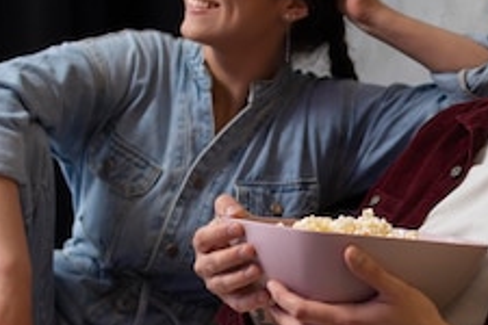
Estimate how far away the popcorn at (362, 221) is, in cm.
181.8
